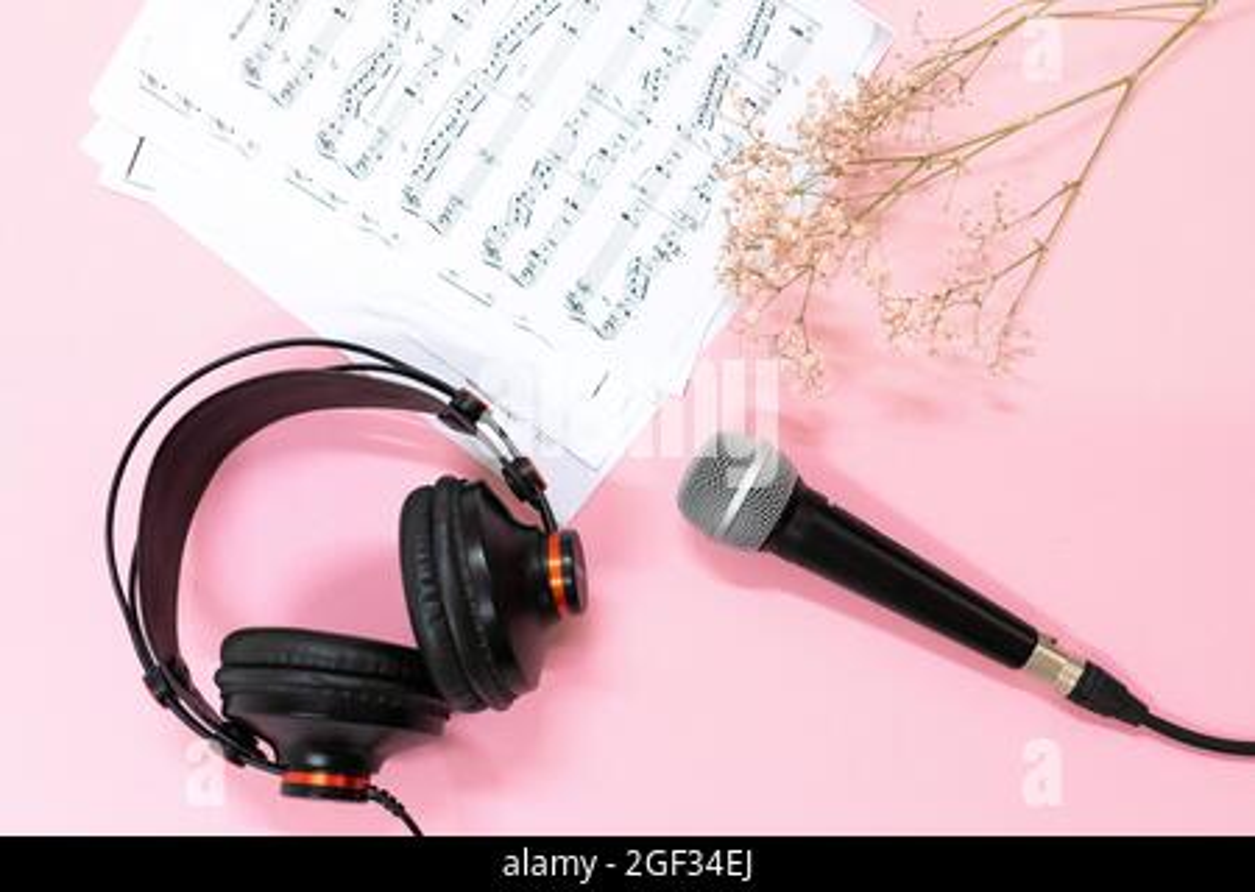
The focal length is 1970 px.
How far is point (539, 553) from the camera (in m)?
0.76
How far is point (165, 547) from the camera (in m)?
0.81
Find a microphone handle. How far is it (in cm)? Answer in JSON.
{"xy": [896, 578], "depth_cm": 78.7}
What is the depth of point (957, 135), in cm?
84.7
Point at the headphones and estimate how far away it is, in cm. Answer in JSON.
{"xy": [324, 673], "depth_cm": 73.9}
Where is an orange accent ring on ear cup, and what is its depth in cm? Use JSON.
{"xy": [556, 575], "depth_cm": 76.0}
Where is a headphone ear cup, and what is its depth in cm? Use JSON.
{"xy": [327, 703], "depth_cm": 73.9}
